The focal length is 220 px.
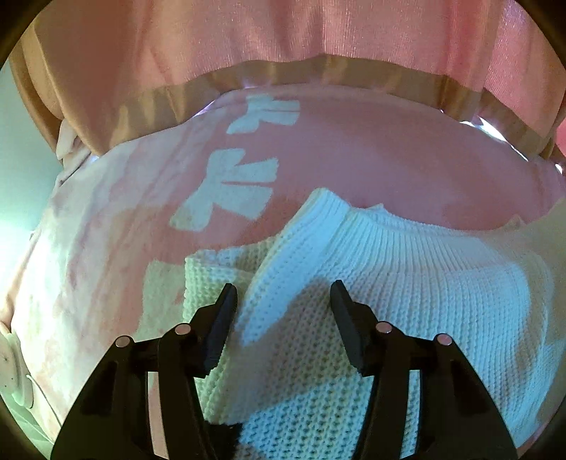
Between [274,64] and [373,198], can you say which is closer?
[373,198]

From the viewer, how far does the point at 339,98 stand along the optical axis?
27.8 centimetres

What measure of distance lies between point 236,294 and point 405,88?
1.259 feet

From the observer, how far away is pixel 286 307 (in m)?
0.115

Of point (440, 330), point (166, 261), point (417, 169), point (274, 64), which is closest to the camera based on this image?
point (440, 330)

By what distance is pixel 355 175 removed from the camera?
0.202 meters

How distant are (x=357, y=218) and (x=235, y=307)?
0.105 m

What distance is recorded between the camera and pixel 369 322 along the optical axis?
0.081 m

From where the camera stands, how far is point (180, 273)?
162mm

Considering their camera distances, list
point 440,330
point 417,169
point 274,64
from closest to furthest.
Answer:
point 440,330
point 417,169
point 274,64

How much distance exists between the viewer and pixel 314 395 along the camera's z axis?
0.087 metres

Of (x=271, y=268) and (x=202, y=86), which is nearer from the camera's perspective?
(x=271, y=268)

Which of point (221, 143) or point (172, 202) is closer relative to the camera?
point (172, 202)

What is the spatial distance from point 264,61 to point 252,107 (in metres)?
0.076

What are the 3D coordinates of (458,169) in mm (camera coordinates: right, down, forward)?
(219, -78, 194)

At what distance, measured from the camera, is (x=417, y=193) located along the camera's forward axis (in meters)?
0.184

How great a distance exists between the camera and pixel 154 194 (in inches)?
8.30

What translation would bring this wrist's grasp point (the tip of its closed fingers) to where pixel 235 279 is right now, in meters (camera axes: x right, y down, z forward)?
(-0.028, -0.006, -0.002)

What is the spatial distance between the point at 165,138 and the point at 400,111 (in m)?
0.358

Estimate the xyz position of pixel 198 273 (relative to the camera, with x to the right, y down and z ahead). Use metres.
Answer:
(-0.054, 0.026, 0.131)

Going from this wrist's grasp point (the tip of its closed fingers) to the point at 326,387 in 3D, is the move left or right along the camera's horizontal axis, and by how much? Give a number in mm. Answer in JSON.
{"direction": "right", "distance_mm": 23}

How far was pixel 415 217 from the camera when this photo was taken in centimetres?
17.1

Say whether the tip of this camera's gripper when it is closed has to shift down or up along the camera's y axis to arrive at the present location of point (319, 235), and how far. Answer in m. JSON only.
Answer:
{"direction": "up", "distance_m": 0.033}

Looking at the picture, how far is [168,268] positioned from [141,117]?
258 mm

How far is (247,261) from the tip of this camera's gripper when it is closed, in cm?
3.2

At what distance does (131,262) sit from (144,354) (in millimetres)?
137

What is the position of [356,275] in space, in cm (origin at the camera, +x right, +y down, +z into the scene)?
(4.7, 2.8, 13.1)
